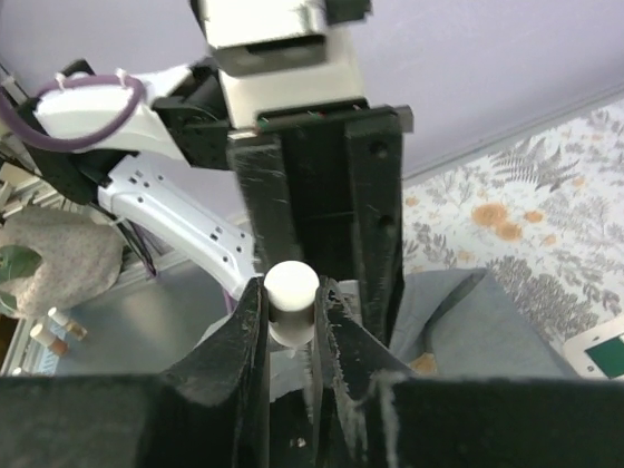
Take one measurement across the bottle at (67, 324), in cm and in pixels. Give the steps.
Actual size ≈ 6.9 cm
Edge pixels: (49, 311), (85, 336)
Size in the image = sqrt((85 - 49)^2 + (336 - 311)^2) = 44 px
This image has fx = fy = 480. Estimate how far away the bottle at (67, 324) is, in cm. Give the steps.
Depth = focal length * actual size / size in the image = 480 * 6.9 / 44 = 75.3 cm
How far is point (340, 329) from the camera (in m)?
0.10
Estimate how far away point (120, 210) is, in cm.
51.6
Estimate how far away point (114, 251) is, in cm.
88.0
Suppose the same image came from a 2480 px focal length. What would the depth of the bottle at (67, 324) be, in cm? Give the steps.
Depth = focal length * actual size / size in the image = 2480 * 6.9 / 44 = 388.9 cm
